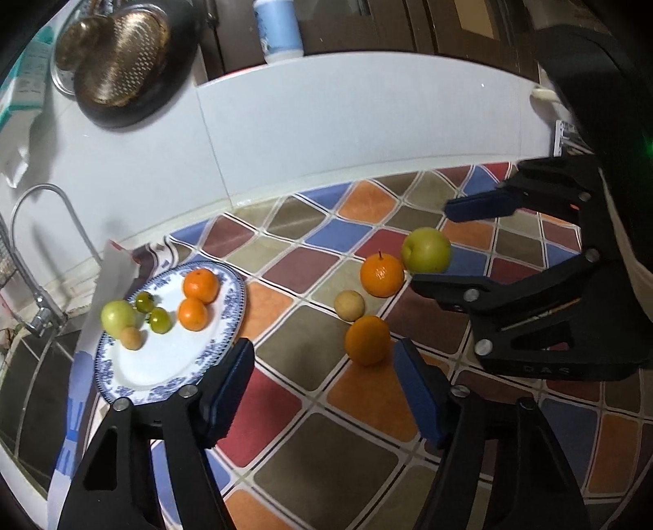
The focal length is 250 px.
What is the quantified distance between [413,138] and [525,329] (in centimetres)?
37.8

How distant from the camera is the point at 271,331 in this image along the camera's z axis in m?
0.219

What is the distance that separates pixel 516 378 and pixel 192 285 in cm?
31.1

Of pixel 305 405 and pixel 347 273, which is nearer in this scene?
pixel 305 405

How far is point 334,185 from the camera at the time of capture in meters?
0.354

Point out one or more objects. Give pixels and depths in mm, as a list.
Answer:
- tiled counter [286,400]: 166 mm
- plate [135,377]: 190 mm

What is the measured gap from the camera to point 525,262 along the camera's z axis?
0.223 meters

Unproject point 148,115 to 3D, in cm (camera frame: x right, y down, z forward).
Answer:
(-25.6, -23.7, 24.3)

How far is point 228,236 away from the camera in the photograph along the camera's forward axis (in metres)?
0.360

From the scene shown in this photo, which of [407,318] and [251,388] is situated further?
[407,318]

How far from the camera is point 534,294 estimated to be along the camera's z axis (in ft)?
0.236

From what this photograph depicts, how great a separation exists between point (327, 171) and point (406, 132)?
146 mm

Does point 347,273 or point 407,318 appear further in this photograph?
point 347,273

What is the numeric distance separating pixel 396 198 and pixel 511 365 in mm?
332

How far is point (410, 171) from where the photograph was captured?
1.161 ft

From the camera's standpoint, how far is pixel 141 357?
21.0 centimetres

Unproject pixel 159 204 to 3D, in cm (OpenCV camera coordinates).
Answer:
(-27.1, -12.0, 33.9)

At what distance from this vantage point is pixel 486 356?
0.075 meters
